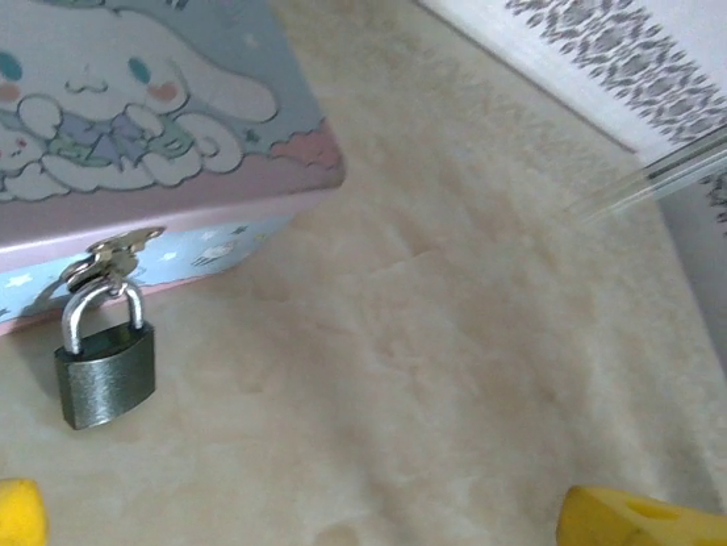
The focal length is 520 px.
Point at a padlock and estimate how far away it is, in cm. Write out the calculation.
Pixel: (105, 367)
Edge pixels: (56, 358), (154, 343)
Size in the image = √((154 − 56)² + (358 − 343)²) = 99 px
Actual size ≈ 3.1 cm
Distance = focal length × actual size / size in the image = 520 × 3.1 / 99 = 16.3 cm
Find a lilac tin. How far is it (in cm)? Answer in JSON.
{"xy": [57, 125], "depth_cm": 12.5}
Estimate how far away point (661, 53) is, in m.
0.544
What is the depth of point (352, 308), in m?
0.270
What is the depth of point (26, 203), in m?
0.114
